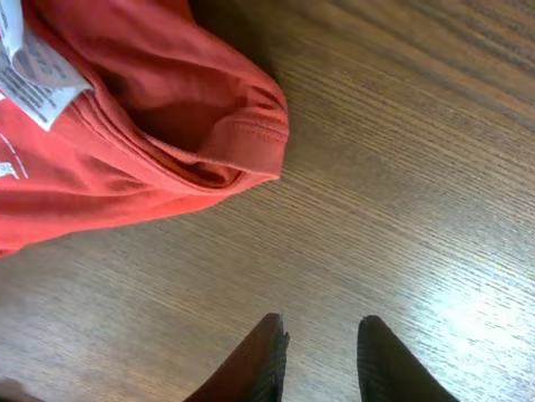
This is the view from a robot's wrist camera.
up or down, gripper frame, gripper line to the white label at pixel (41, 101), how far
Roughly is fine. 2 inches up.
Along the hand's own axes, what displacement gets it to the orange-red fabric at pixel (165, 140)? Roughly is fine. Roughly 2 inches left, 1 inch up and 3 inches forward.
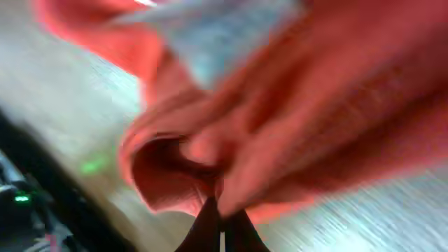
up or down, gripper frame, gripper line to the grey garment at pixel (213, 31), how far
Roughly is fine. 3 inches up.
